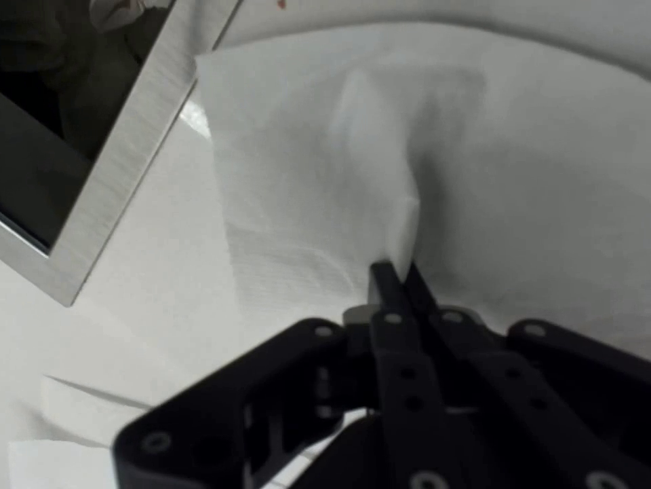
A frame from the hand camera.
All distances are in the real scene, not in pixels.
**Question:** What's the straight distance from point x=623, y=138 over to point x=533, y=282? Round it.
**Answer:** ~0.05 m

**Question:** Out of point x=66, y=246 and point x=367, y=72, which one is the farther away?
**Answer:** Point x=66, y=246

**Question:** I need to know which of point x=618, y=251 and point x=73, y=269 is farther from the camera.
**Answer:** Point x=73, y=269

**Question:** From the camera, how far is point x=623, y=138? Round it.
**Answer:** ~0.15 m

